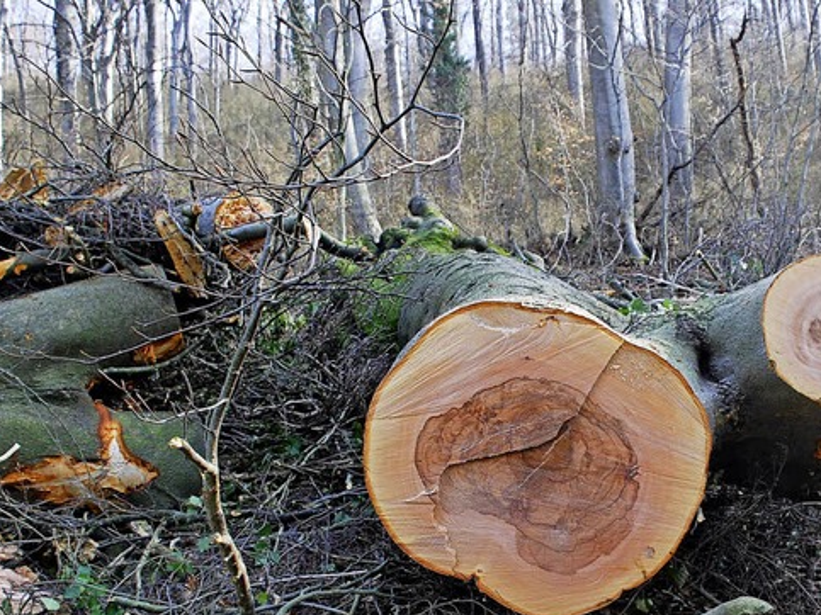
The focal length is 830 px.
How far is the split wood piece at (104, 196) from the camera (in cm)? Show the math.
Edges: (67, 210), (133, 188)
Physical size ≈ 32.9 cm
Apparent size = √((133 − 67)² + (210 − 188)²) = 70 px
Distance from the camera = focal length × physical size / apparent size = 830 × 32.9 / 70 = 390.1 cm
